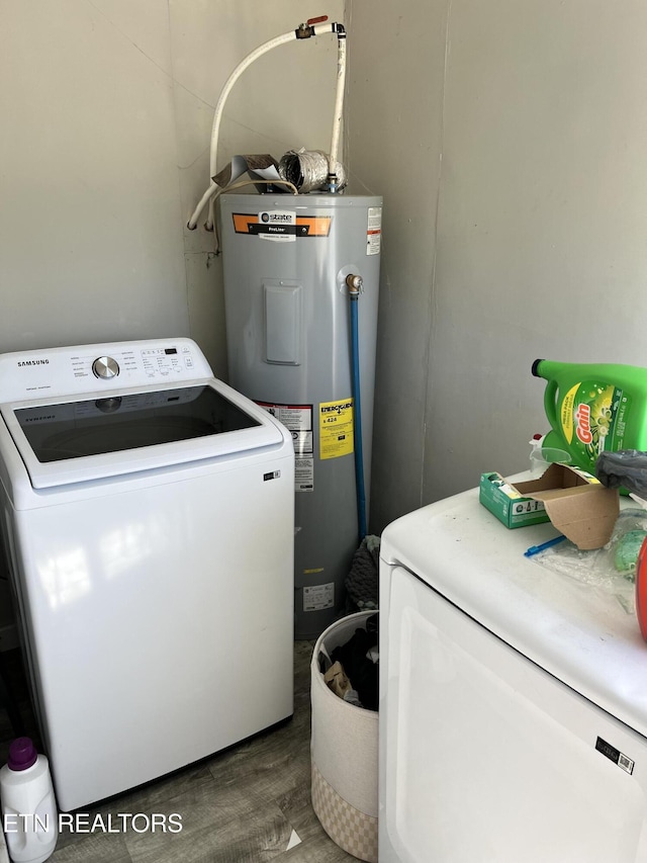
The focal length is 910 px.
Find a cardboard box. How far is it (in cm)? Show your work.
Pixel: (568, 504)
Edge pixels: (481, 476), (616, 519)
Size in pixels = sqrt((616 - 481)^2 + (519 - 476)^2) = 142 px
Physical size ≈ 25.6 cm
Depth = focal length * physical size / size in pixels = 910 * 25.6 / 142 = 164.1 cm
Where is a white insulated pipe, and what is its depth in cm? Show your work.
Pixel: (234, 80)
Edge pixels: (187, 226), (341, 25)
Size in pixels = sqrt((341 - 187)^2 + (226 - 25)^2) = 253 px
Physical size ≈ 67.6 cm
Depth = focal length * physical size / size in pixels = 910 * 67.6 / 253 = 243.1 cm
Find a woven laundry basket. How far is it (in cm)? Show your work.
Pixel: (343, 755)
Edge pixels: (333, 623), (355, 856)
Size in pixels = sqrt((355 - 333)^2 + (856 - 623)^2) = 234 px
Physical size ≈ 52.6 cm
Depth = focal length * physical size / size in pixels = 910 * 52.6 / 234 = 204.6 cm
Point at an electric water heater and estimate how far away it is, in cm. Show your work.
Pixel: (308, 363)
Edge pixels: (293, 196), (330, 621)
Size in pixels = sqrt((330 - 293)^2 + (621 - 196)^2) = 427 px
Physical size ≈ 117.7 cm
Depth = focal length * physical size / size in pixels = 910 * 117.7 / 427 = 250.8 cm
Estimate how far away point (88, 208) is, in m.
2.52
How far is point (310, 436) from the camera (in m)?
2.58
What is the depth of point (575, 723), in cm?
144.4
